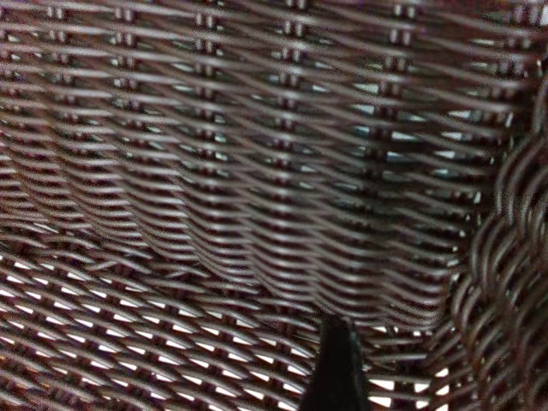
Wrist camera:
### Which is farther out, the point at (479, 17) or the point at (120, 20)?
the point at (120, 20)

### What distance is the point at (515, 49) from the camera at, in meters?
approximately 0.136 meters

### which one closer to camera, the point at (382, 92) or the point at (543, 359)?
the point at (543, 359)

### What is the distance between the camera and the point at (521, 112), in meters?
approximately 0.143 meters

### What's the distance between the point at (382, 92) and the point at (479, 17), in meters?
approximately 0.031 meters

### What depth does the camera see the point at (521, 74) at, in meters?
approximately 0.138 meters

